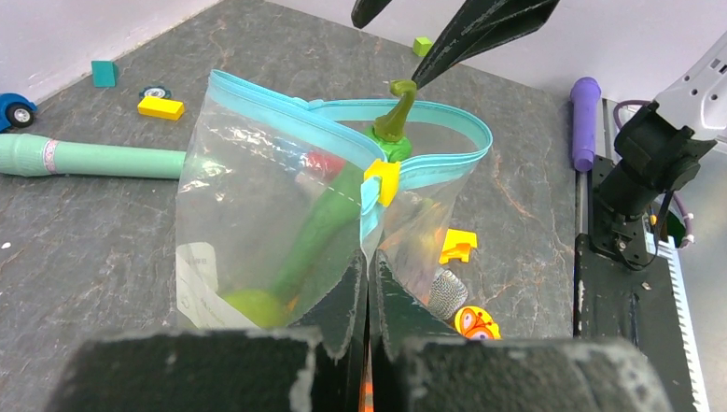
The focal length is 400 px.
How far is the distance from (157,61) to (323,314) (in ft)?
2.186

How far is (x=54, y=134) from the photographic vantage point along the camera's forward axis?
49.5 cm

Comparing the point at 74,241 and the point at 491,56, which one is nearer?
the point at 74,241

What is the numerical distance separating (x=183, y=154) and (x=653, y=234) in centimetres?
60.5

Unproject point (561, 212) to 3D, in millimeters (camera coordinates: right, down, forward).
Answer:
(265, 9, 531)

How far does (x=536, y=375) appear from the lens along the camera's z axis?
0.031 metres

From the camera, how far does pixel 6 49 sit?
0.502 meters

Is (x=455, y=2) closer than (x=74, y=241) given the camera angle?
No

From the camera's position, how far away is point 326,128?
0.168 m

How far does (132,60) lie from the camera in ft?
2.028

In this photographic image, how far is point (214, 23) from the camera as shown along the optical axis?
724 mm

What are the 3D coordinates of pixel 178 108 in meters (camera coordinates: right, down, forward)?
(-0.245, -0.129, 0.540)

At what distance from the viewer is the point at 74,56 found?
577mm

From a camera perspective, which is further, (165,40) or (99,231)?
(165,40)

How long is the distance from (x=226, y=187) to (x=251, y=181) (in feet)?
0.058

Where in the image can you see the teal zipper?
[272, 99]

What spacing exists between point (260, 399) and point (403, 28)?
2.759ft

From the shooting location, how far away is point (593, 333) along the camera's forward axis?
0.415 meters
